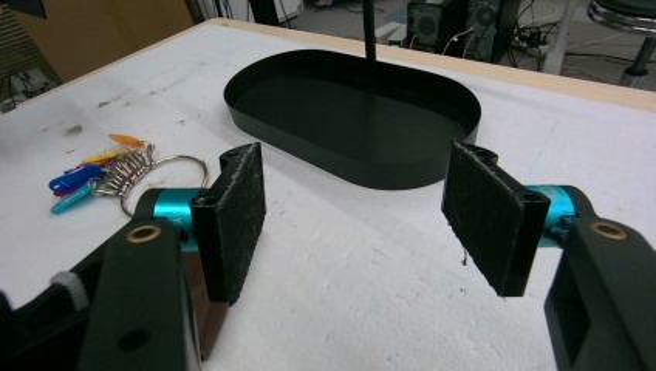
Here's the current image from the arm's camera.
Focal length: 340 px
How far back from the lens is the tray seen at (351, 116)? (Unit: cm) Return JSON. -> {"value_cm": 36.9}
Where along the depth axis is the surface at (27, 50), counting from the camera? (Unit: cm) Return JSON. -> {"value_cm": 161.0}
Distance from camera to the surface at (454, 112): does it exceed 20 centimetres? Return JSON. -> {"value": true}
